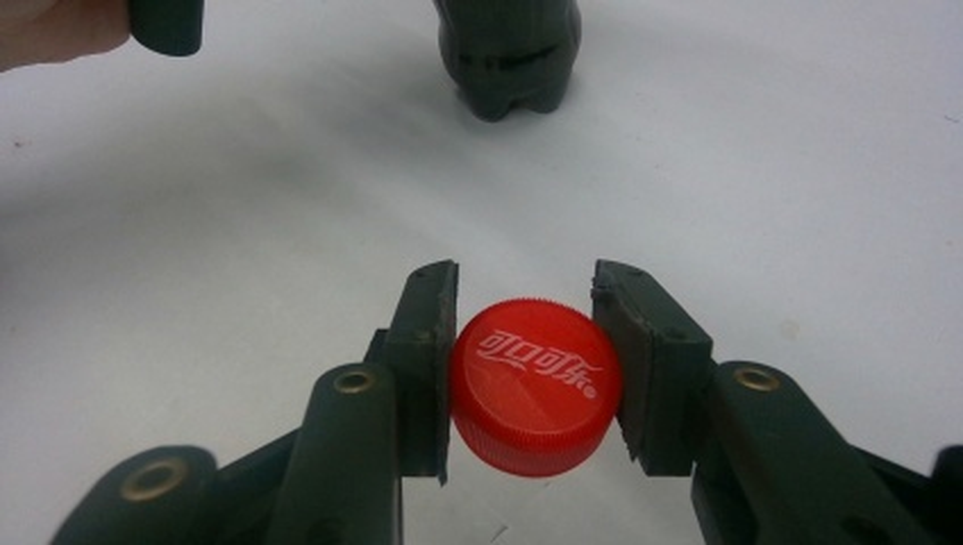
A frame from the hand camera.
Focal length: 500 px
For my lab report, what is the width of the red cap (centimeters)? A rough figure will do. Reply in plain English. 3 cm or so.
What's the depth to the red cap (centimeters)? A rough figure will do. Reply in plain English. That's 8 cm.
